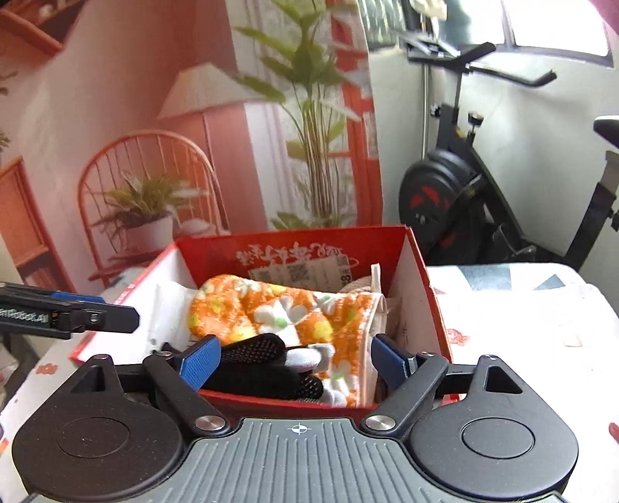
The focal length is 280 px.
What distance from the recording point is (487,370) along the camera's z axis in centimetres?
7.2

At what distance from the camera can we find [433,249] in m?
1.084

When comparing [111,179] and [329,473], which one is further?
[111,179]

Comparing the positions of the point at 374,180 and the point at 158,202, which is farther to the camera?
the point at 374,180

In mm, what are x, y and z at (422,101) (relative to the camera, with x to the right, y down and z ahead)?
(606, -804, 1113)

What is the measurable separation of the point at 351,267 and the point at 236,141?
55.6 centimetres

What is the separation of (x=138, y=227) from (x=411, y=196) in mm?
1050

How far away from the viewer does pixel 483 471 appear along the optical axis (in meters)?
0.035

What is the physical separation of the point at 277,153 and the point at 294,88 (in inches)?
7.88

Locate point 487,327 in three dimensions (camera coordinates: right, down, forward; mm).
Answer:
(262, 80, 324)

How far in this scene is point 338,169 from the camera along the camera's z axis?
84.8 centimetres

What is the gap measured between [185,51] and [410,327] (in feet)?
2.618

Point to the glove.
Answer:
[267, 368]

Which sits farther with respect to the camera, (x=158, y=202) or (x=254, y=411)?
(x=158, y=202)

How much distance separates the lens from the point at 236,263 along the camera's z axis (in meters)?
0.386

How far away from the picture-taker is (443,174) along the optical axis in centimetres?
91.3

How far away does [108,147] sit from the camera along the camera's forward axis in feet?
1.990

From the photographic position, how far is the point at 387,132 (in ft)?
3.761
